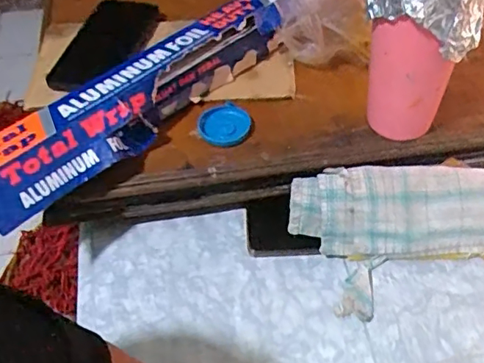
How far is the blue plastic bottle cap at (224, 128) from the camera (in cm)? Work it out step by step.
Opposite edges: (196, 126), (252, 126)
True span ≈ 6.1 cm
Span in pixels = 252 - 196 = 56 px
Focal length ≈ 520 px
Distance from the camera = focal length · true span / span in pixels = 520 · 6.1 / 56 = 56.6 cm
